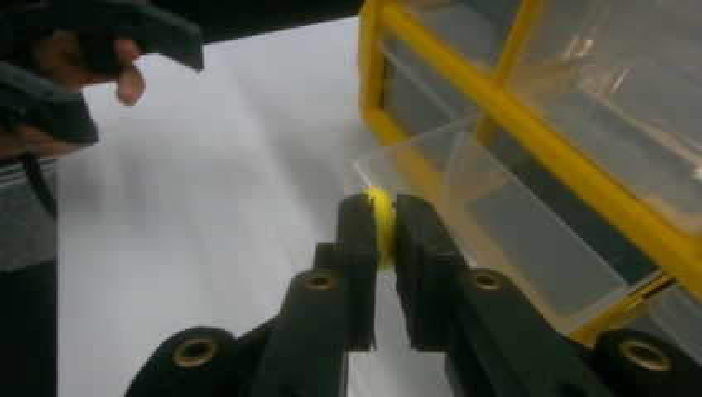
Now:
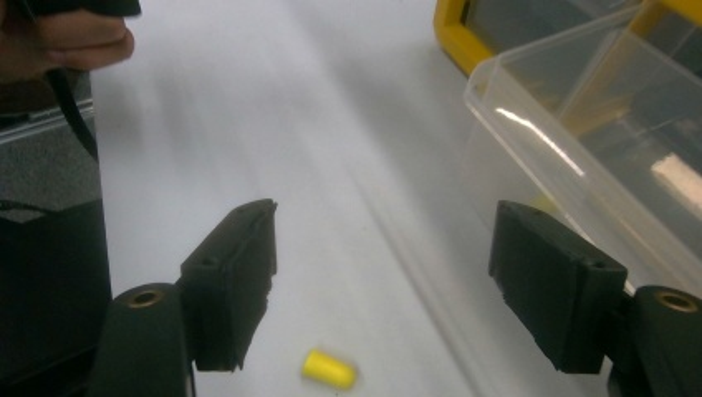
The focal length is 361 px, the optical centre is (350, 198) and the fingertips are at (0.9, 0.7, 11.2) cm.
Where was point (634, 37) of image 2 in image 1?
[477, 142]
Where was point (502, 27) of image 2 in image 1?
[411, 111]
